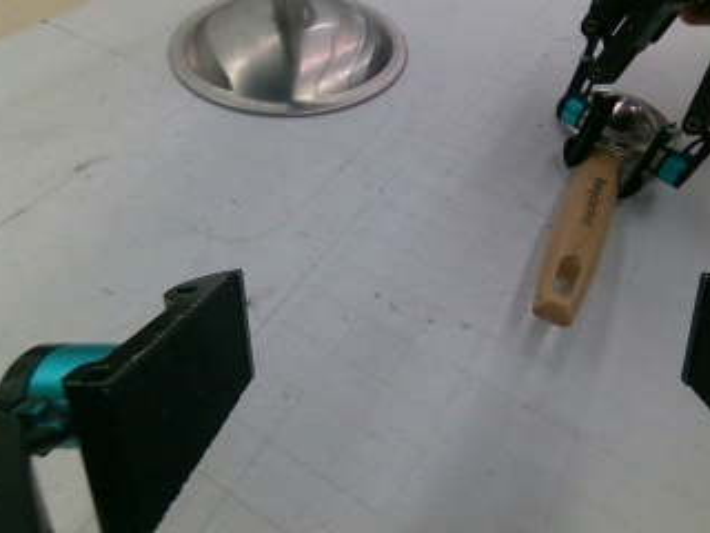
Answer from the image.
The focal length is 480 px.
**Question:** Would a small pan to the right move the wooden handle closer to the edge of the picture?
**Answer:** no

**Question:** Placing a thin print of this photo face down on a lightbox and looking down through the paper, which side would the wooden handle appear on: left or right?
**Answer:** left

